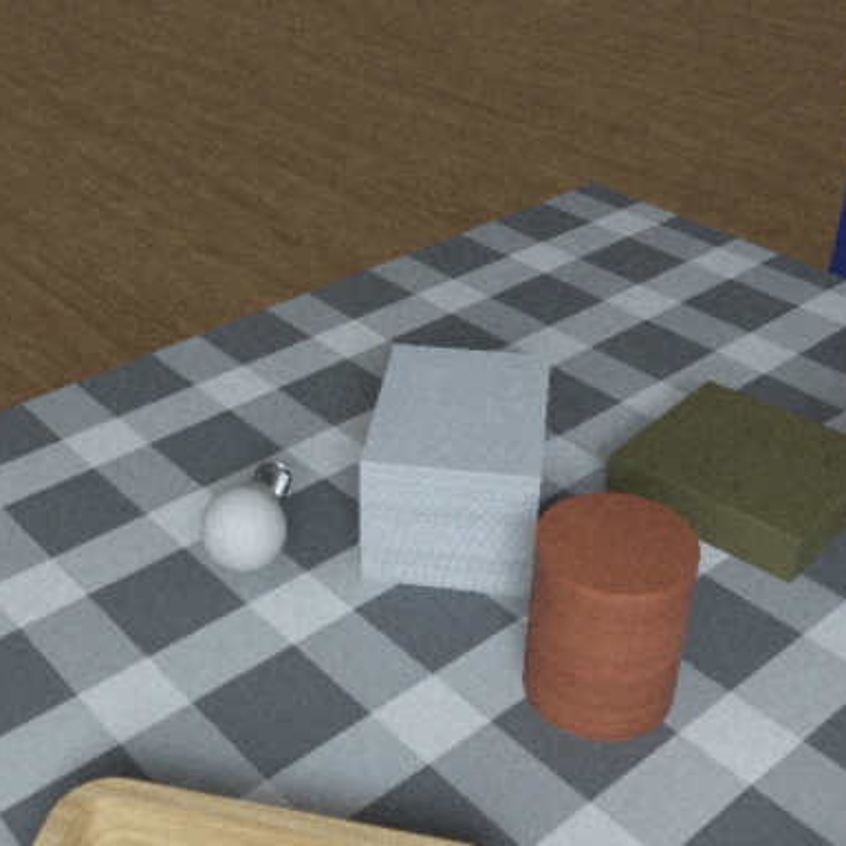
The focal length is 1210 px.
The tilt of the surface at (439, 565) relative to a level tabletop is 90 degrees.
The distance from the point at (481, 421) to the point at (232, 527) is 7.6 cm.
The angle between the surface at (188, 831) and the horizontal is 90 degrees.
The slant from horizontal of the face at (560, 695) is 90 degrees.
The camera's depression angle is 34 degrees.
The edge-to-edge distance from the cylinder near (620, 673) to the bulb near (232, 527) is 7.6 cm.
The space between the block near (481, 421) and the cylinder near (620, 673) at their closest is 1.7 cm.
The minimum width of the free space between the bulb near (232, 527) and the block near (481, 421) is 2.2 cm.
